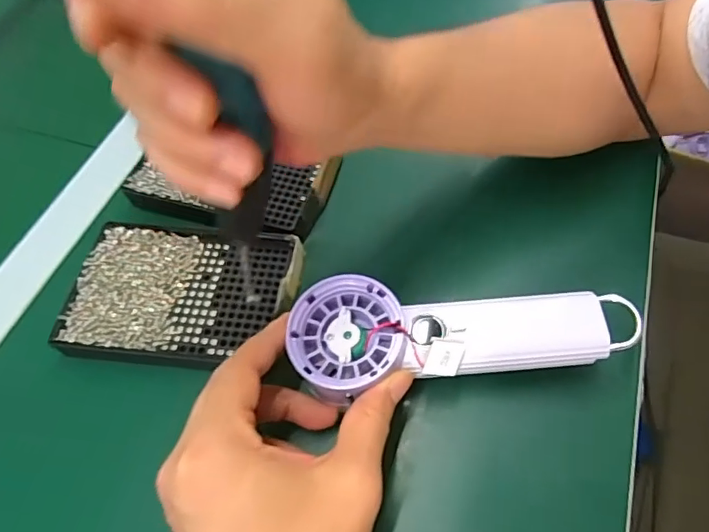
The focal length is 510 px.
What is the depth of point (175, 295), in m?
0.321
